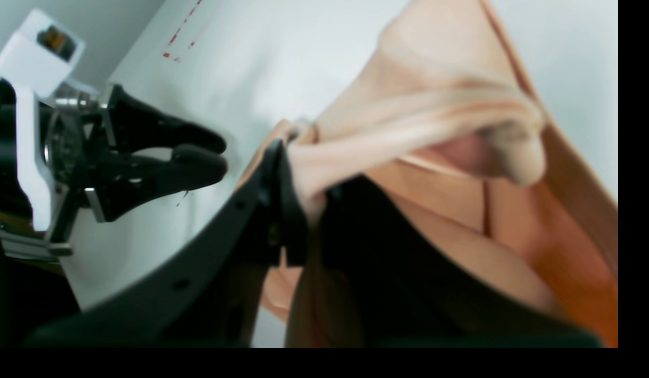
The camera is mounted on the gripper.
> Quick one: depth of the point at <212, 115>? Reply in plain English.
Looks like 43.3 cm.
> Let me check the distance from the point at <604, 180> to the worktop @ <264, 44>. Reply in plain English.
About 41.4 cm apart.
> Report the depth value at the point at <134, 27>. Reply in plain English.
67.9 cm or so.
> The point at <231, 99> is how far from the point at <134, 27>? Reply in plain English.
Estimated: 44.2 cm.
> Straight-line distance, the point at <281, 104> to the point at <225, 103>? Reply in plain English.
Best guess: 10.0 cm.
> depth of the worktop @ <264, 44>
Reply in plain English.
Depth: 44.9 cm.
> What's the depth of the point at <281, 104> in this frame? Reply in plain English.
37.7 cm.
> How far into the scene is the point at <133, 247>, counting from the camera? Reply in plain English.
Maybe 38.7 cm.
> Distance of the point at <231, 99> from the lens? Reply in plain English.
The camera is 42.7 cm from the point at <231, 99>.
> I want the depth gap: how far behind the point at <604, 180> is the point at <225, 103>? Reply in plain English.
Roughly 23.0 cm.
